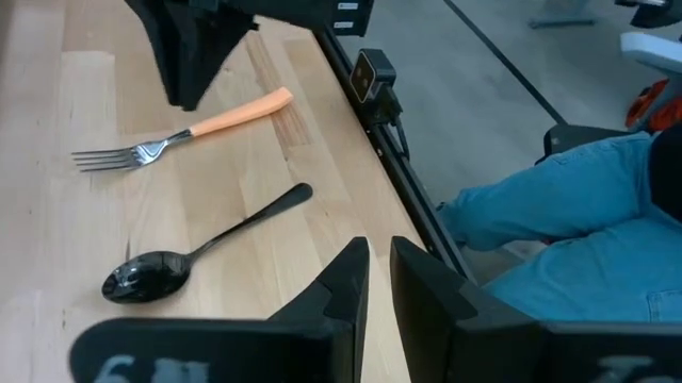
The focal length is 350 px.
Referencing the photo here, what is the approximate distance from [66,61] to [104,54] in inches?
1.41

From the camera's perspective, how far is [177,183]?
301 millimetres

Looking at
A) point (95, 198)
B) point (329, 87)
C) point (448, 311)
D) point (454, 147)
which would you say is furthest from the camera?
point (454, 147)

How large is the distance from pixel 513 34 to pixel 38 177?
9.174 ft

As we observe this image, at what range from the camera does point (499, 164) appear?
155.0 cm

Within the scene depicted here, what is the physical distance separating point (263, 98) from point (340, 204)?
5.71 inches

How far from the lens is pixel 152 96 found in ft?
1.160

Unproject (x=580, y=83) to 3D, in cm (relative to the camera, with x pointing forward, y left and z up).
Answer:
(217.3, -150.3, 71.4)

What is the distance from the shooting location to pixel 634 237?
474mm

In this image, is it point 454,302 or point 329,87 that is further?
point 329,87

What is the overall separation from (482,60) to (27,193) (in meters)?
2.283

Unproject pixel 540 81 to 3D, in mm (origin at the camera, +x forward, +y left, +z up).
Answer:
(2088, -1201, 698)

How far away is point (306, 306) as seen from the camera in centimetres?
6.4

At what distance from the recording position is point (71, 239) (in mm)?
255

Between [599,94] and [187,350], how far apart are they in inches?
107.62

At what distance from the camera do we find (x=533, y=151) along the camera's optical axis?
1655 mm

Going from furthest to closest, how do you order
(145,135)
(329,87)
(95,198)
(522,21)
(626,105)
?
(522,21)
(626,105)
(329,87)
(145,135)
(95,198)

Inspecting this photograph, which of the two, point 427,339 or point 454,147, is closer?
point 427,339

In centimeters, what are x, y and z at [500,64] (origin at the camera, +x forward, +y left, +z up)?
(210.6, -96.0, 80.7)

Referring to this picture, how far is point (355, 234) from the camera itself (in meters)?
0.309

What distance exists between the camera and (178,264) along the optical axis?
0.823 feet

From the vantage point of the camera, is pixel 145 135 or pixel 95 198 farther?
pixel 145 135

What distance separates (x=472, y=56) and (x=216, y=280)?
7.292 ft
